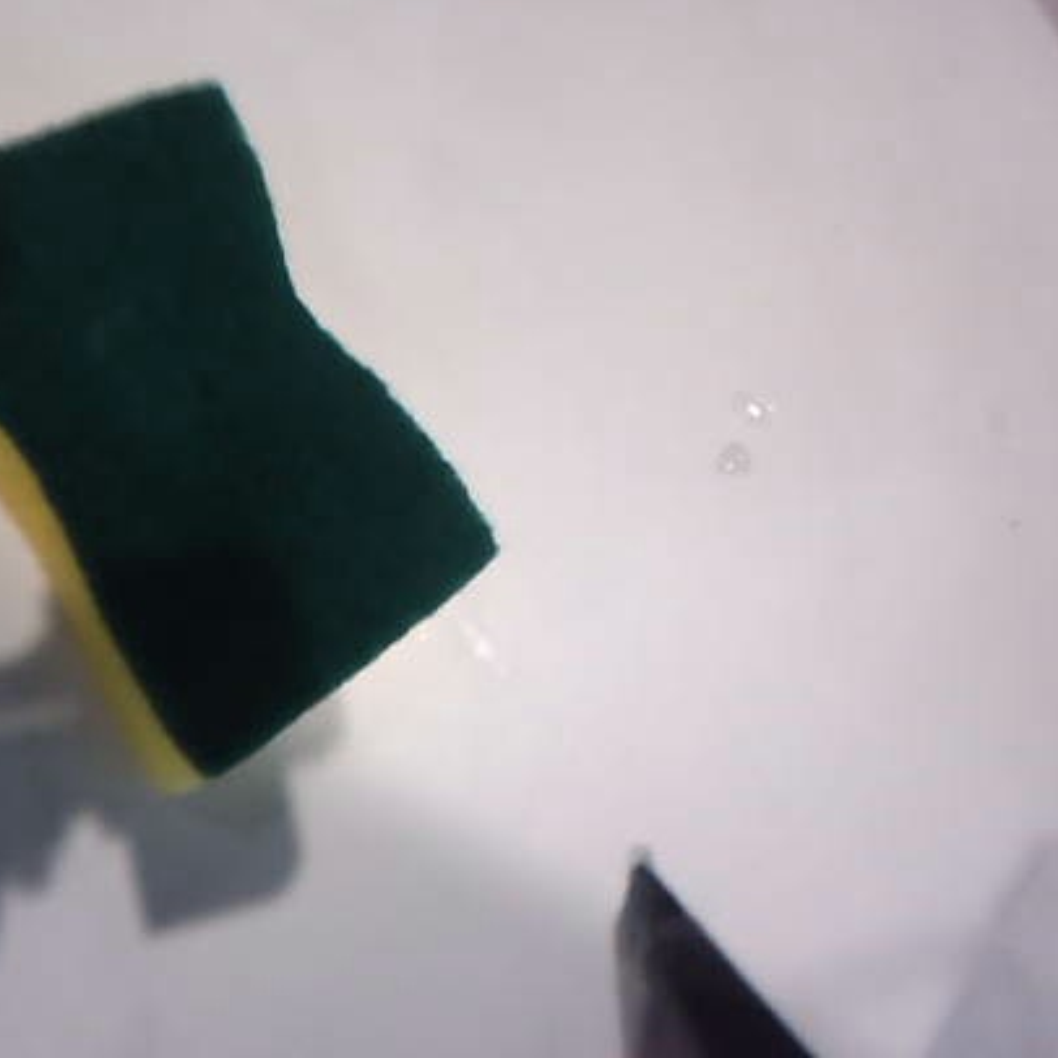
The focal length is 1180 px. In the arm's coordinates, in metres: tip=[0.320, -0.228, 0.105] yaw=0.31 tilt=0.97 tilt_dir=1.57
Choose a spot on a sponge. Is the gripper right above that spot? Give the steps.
Sponge: at (186, 418)
Spot straight below the gripper: (23, 911)
Gap right in the picture: about 0.010 m
Gap up in the picture: about 0.075 m
Picture right, in the arm's axes = (cos(yaw), sin(yaw)) = (cos(0.31), sin(0.31)) = (0.952, 0.305)
Picture up, in the arm's axes = (-sin(yaw), cos(yaw)) = (-0.305, 0.952)
Move = gap right * picture right + gap up * picture up = 0.010 * (0.952, 0.305) + 0.075 * (-0.305, 0.952) = (-0.013, 0.074) m
Target = tip + move = (0.320, -0.228) + (-0.013, 0.074) = (0.307, -0.154) m
Length of the move = sqrt((-0.013)^2 + 0.074^2) = 0.075 m
Lined up (within 0.02 m)? 0.075 >= 0.02, so no
